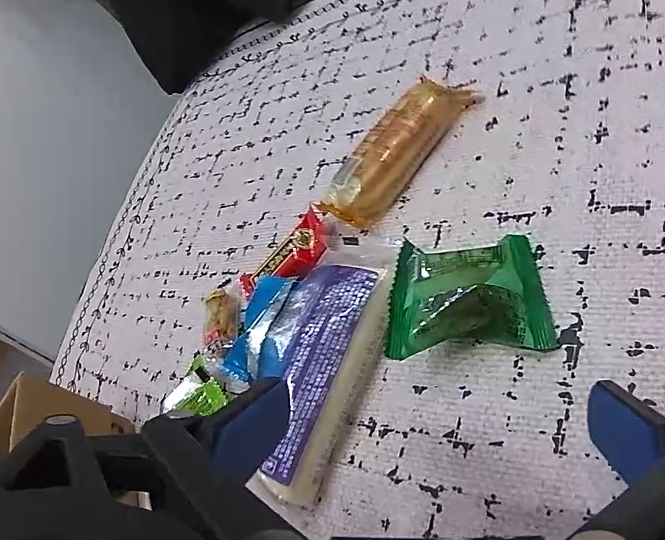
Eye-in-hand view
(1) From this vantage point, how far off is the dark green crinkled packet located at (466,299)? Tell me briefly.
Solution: Around 0.193 m.
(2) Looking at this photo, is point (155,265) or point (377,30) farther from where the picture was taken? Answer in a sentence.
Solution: Point (155,265) is the more distant one.
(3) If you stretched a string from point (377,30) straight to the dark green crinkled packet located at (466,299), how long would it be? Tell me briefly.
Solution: 0.289 m
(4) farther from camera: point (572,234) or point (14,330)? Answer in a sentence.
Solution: Point (14,330) is more distant.
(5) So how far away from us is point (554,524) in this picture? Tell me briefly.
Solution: About 0.156 m from the camera.
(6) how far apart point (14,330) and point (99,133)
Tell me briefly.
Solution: Somewhere around 0.596 m.
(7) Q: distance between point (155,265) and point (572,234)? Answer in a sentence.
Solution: I'd say 0.364 m.
